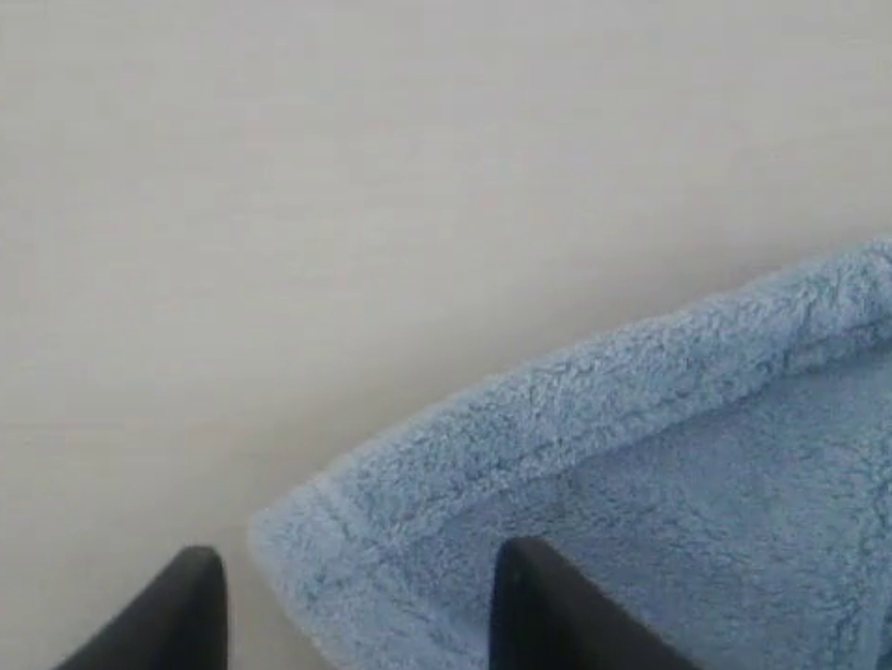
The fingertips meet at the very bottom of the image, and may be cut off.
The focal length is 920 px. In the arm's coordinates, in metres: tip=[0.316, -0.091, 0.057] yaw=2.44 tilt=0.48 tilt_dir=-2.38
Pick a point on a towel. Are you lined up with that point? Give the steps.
Towel: at (739, 458)
Where the gripper would land: (352, 608)
Offset right in the picture ~ 0.078 m
Offset up in the picture ~ 0.030 m
Picture right, in the arm's axes = (cos(yaw), sin(yaw)) = (cos(2.44), sin(2.44)) = (-0.764, 0.645)
Picture up, in the arm's axes = (-sin(yaw), cos(yaw)) = (-0.645, -0.764)
Move = offset right * picture right + offset up * picture up = 0.078 * (-0.764, 0.645) + 0.030 * (-0.645, -0.764) = (-0.079, 0.027) m
New position = tip + move = (0.316, -0.091) + (-0.079, 0.027) = (0.237, -0.064) m
Length of the move = sqrt((-0.079)**2 + 0.027**2) = 0.083 m
Lined up (within 0.02 m)? 0.083 >= 0.02, so no
